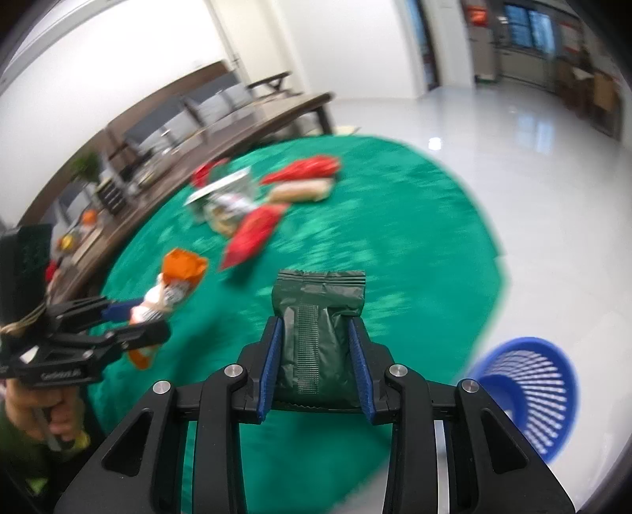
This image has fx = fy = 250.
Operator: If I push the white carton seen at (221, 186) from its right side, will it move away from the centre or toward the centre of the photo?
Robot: away from the centre
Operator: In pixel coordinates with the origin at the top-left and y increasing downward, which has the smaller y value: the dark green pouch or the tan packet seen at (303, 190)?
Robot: the tan packet
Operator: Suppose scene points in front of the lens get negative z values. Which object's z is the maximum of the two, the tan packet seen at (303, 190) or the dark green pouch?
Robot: the dark green pouch
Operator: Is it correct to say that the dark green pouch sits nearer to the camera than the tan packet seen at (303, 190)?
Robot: yes
